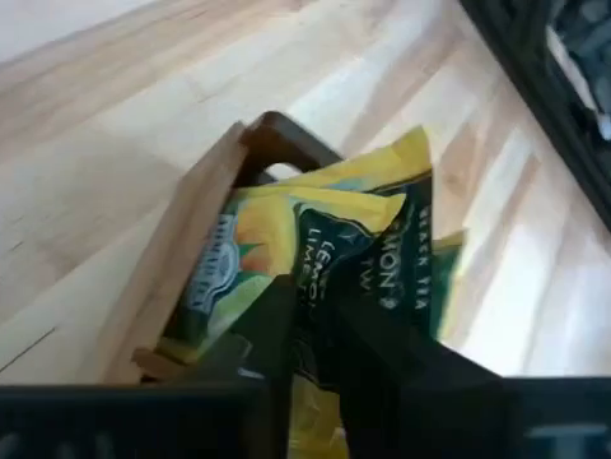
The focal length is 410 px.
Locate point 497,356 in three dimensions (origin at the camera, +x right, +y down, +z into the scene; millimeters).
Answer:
(122, 81, 273)

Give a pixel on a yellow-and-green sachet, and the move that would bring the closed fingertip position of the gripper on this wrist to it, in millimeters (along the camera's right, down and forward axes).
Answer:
(318,236), offset (1, -16, -2)

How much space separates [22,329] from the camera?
12.7 centimetres

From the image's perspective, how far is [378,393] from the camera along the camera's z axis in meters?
0.07

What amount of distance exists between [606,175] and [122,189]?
45.2 centimetres

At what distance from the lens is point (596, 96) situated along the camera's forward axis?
0.43 m

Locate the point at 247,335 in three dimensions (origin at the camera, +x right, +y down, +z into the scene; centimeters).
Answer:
(-1.0, 1.8, 7.1)

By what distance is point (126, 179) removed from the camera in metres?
0.16

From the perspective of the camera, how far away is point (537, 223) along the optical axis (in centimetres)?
35.8

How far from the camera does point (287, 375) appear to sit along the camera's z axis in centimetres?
6.8

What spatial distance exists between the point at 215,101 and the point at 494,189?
234mm

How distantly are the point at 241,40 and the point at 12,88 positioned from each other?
0.378ft

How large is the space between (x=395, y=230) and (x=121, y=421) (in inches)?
3.20

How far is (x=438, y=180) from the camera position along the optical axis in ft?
0.95

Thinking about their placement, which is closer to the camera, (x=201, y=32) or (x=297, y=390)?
(x=297, y=390)

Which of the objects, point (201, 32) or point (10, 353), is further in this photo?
point (201, 32)

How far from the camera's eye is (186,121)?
185 millimetres

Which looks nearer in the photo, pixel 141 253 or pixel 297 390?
pixel 297 390
